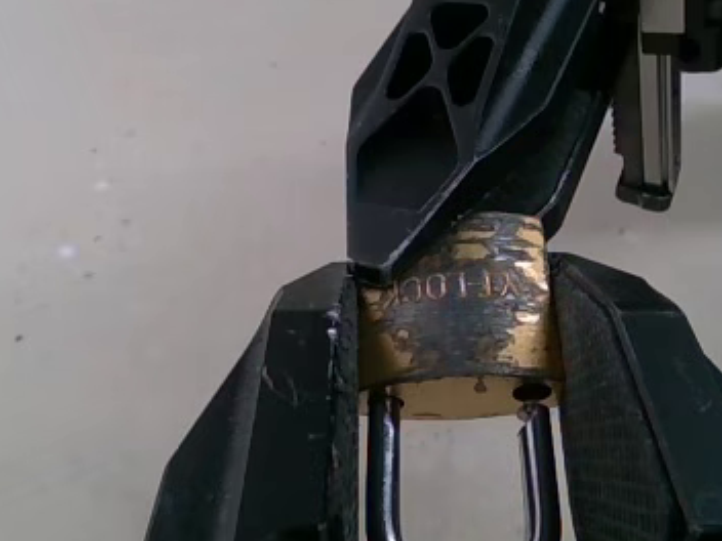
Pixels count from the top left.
Operator: Which is the more distant of the point at (604, 376) and the point at (522, 230)?
Robot: I think the point at (522, 230).
Operator: Let me know the depth of the point at (25, 414).
Robot: Roughly 21 cm from the viewpoint.
Operator: Tell me the distance from the viewpoint to the point at (651, 394).
Robot: 7 cm.
Operator: For this image, determine the depth of the point at (542, 513).
Robot: It's about 9 cm away.
Operator: So how far away from us is the point at (489, 234) in this picture?
Robot: Roughly 10 cm.
